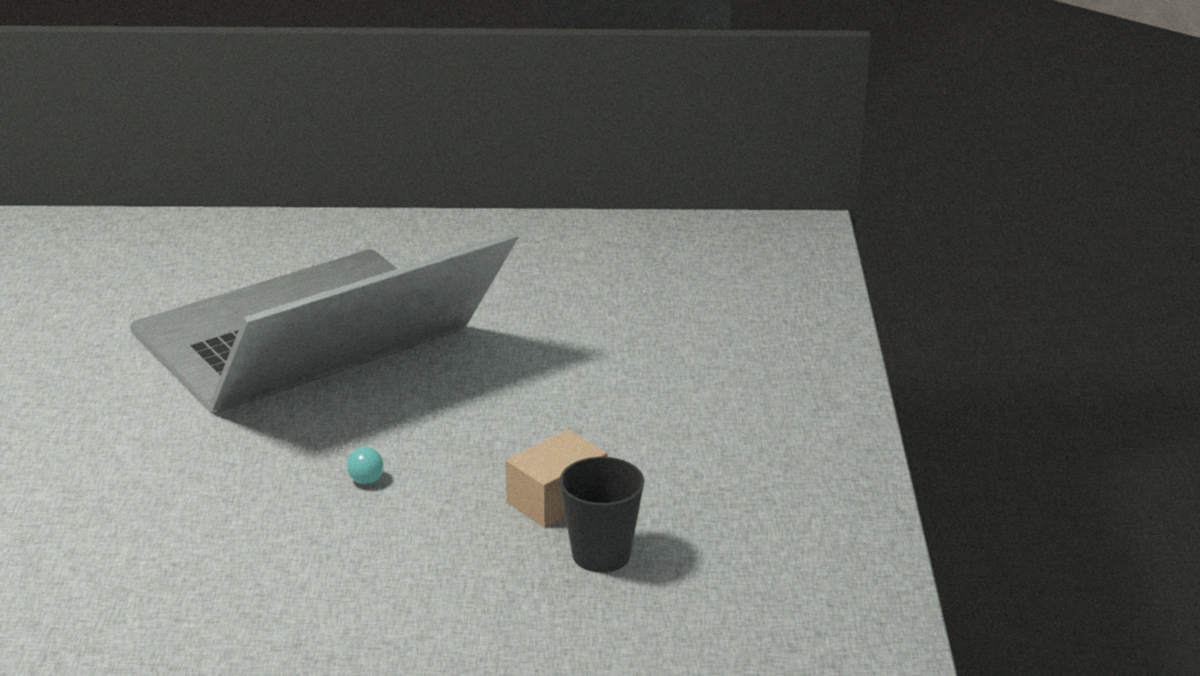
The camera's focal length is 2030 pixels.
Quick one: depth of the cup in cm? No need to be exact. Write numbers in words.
One hundred ninety-nine centimetres.
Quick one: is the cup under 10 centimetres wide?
Yes.
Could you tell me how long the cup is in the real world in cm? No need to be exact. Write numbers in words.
Twelve centimetres.
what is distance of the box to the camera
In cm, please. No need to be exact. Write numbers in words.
Two hundred ten centimetres.
